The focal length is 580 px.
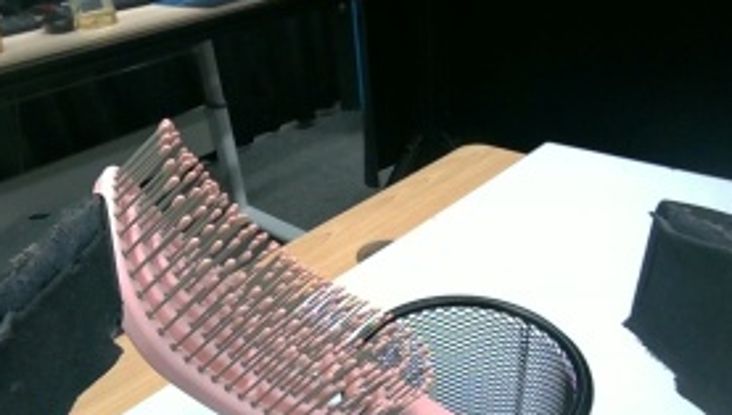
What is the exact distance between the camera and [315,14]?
2.449 metres

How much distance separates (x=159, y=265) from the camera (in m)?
0.135

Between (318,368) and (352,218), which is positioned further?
(352,218)

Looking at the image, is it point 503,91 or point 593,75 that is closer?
point 593,75

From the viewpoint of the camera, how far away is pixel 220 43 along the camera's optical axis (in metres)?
2.208

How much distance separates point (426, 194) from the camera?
592mm

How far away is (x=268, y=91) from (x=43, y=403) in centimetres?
241.9

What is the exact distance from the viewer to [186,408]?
0.337 meters

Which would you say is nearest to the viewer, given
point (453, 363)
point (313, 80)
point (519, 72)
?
point (453, 363)

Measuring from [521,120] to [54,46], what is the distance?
104.8 cm

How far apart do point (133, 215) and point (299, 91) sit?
2444mm

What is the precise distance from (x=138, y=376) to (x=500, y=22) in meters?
1.260

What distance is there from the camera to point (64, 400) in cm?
7.6

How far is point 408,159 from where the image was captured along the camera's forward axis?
1.586 meters

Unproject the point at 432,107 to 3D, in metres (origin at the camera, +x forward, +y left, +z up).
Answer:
(1.531, -0.170, 0.260)

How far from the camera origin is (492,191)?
544 millimetres

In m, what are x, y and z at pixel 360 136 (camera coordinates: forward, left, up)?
(2.427, 0.025, 0.295)

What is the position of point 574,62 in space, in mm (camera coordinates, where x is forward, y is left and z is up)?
(1312, -458, 318)

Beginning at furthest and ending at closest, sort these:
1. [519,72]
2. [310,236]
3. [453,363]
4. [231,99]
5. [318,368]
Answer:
[231,99], [519,72], [310,236], [453,363], [318,368]

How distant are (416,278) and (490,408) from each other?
17.1 centimetres

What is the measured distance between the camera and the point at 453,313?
9.78 inches

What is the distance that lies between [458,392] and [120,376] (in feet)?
0.787

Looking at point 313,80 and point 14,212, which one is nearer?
point 14,212
